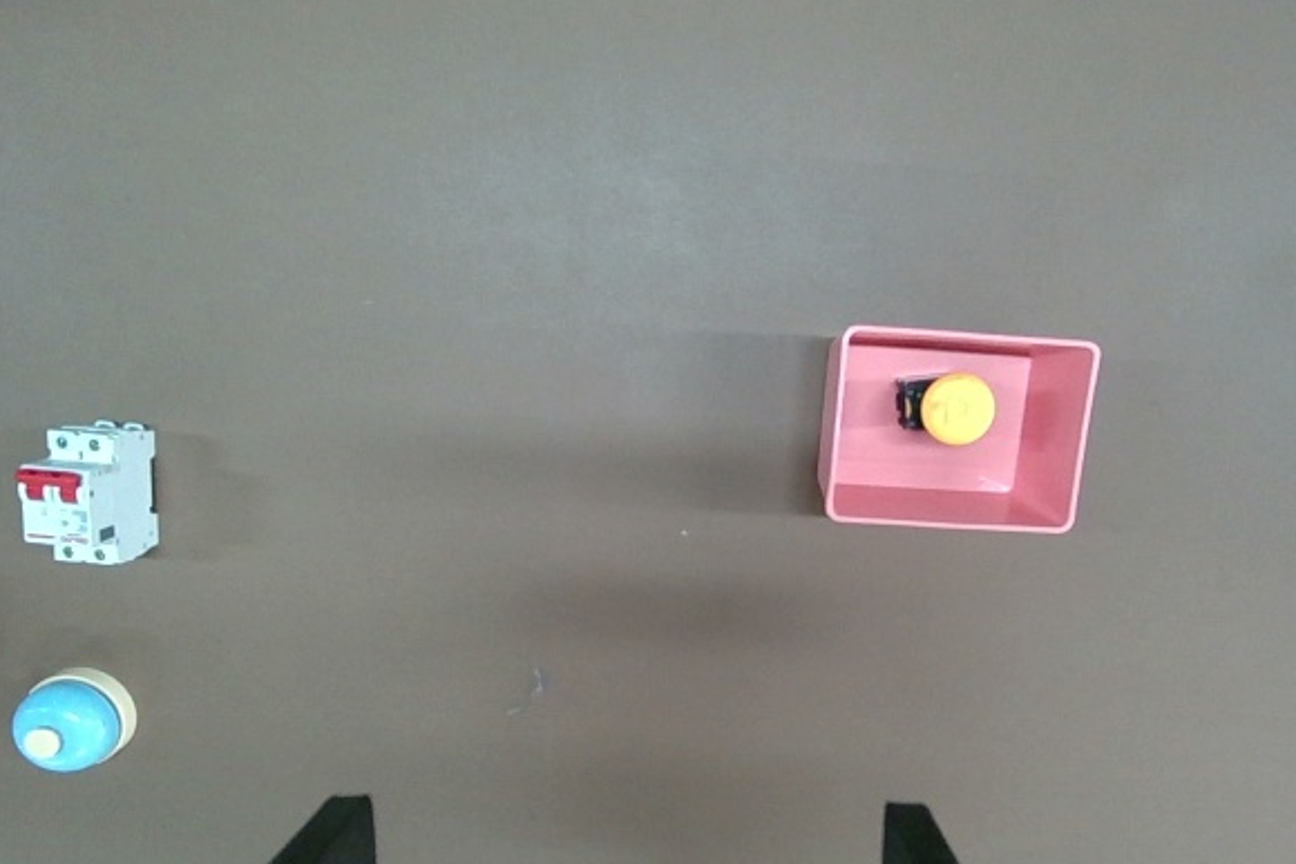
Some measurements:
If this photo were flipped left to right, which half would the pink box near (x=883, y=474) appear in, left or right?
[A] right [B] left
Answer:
B
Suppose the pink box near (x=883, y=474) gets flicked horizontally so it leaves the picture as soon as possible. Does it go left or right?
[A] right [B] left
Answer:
A
